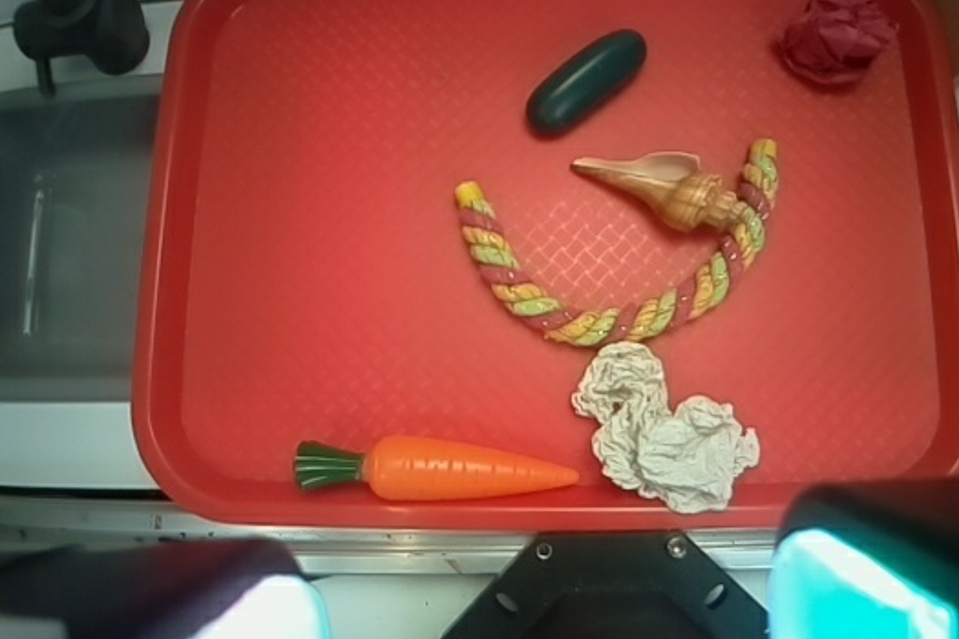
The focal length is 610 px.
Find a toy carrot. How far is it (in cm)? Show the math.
Pixel: (441, 470)
Edges: (295, 469), (572, 469)
Size in the image = 572 − 295 = 277 px
Actual size ≈ 12.7 cm
Distance = focal length × actual size / size in the image = 610 × 12.7 / 277 = 28.0 cm
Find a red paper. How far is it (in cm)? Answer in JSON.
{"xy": [835, 30], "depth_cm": 28.3}
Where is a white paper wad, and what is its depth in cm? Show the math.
Pixel: (667, 435)
Edges: (580, 380), (733, 486)
Size in the image = √((733 − 580)² + (486 − 380)²) = 186 px
Actual size ≈ 8.3 cm
Distance = focal length × actual size / size in the image = 610 × 8.3 / 186 = 27.2 cm
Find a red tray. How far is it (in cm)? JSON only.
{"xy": [331, 159], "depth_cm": 30.9}
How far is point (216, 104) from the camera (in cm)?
31.4
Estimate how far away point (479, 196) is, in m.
0.30
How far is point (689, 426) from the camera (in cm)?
26.5
